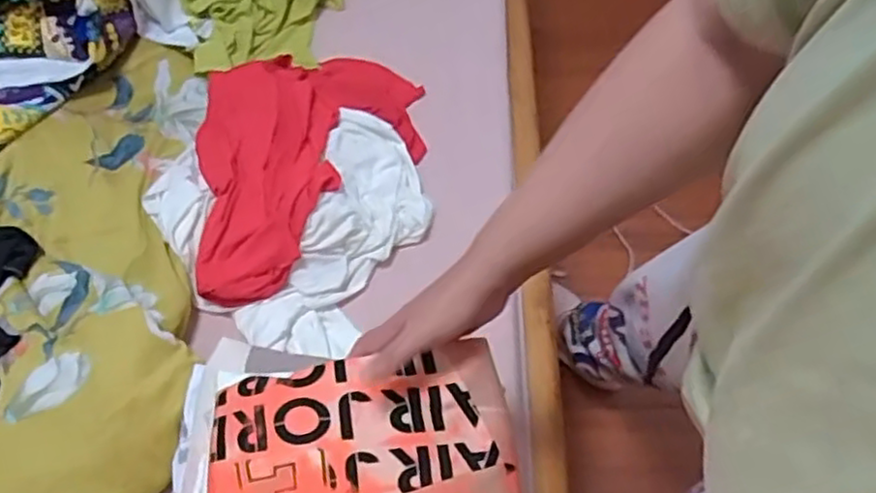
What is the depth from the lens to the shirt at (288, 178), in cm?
93.5
